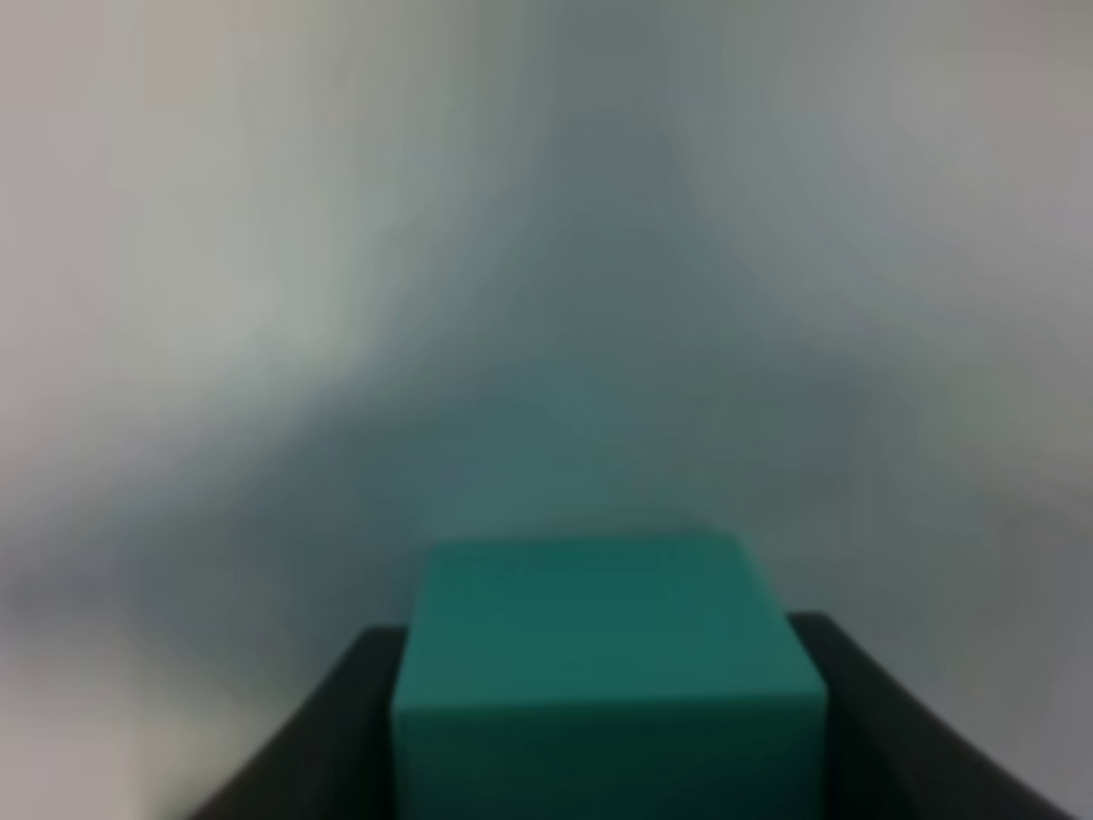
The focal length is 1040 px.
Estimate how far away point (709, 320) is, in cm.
12.3
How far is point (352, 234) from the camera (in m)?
0.119
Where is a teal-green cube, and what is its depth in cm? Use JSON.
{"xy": [605, 679], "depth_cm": 10.5}
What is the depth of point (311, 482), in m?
0.126
